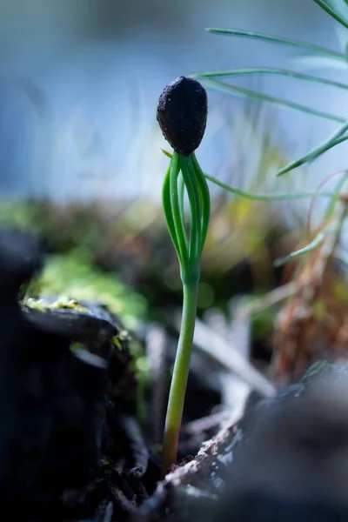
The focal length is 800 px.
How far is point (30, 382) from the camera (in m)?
0.081
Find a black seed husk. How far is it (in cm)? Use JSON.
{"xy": [183, 114], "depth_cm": 8.7}
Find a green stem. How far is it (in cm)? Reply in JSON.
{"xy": [179, 377], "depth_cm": 9.3}
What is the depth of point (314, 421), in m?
0.077
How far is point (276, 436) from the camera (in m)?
0.077
